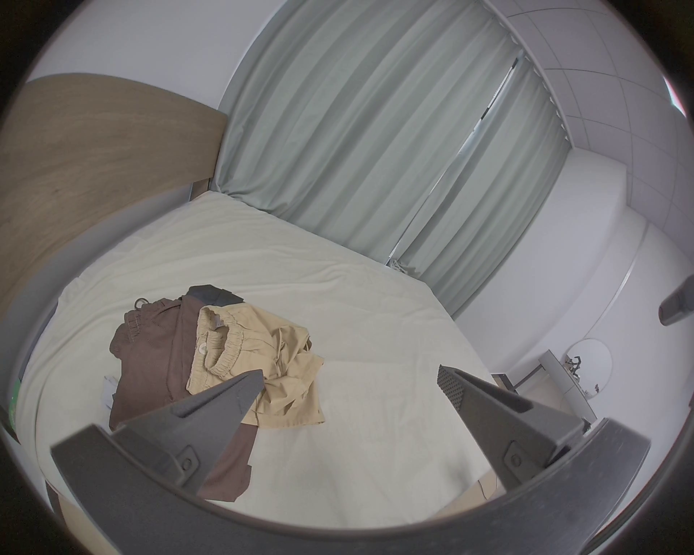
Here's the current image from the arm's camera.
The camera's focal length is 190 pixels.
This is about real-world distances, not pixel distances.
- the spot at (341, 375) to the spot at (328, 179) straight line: 111.2 cm
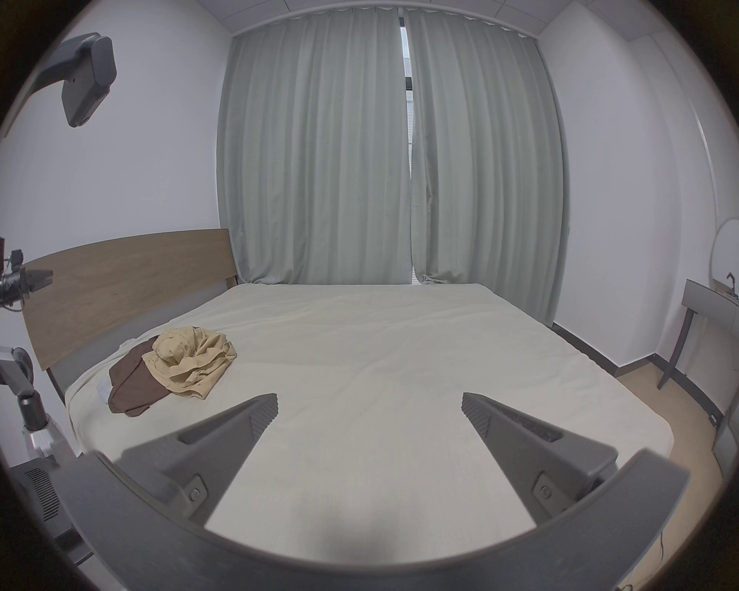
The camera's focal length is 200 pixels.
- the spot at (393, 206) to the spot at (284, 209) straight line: 80.0 cm
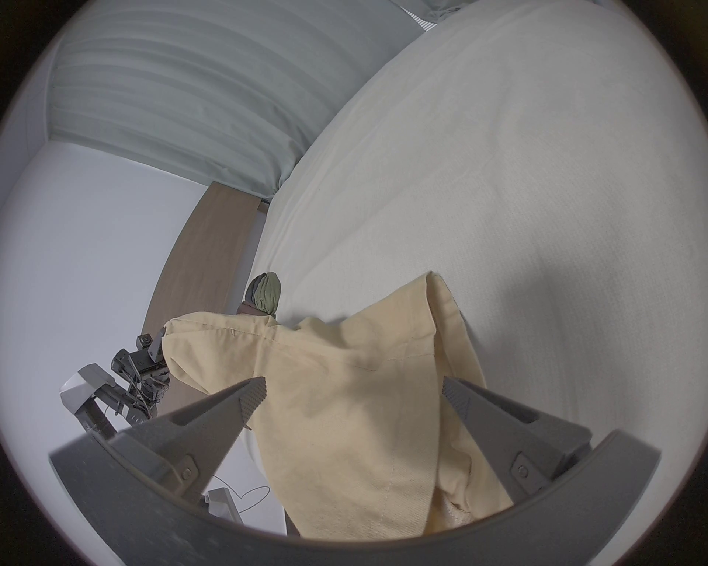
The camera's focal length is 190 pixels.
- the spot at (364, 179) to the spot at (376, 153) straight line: 6.0 cm
